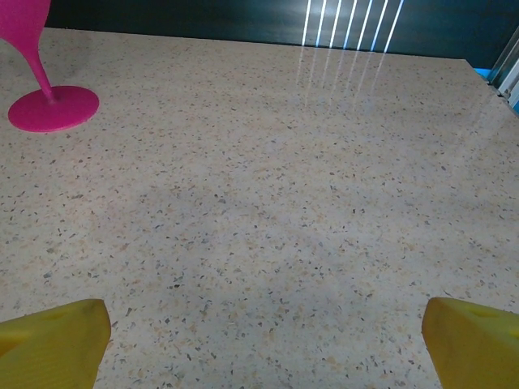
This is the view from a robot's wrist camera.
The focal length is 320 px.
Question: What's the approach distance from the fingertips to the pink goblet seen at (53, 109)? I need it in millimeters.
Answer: 220

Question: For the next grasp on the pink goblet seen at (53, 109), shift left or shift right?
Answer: left

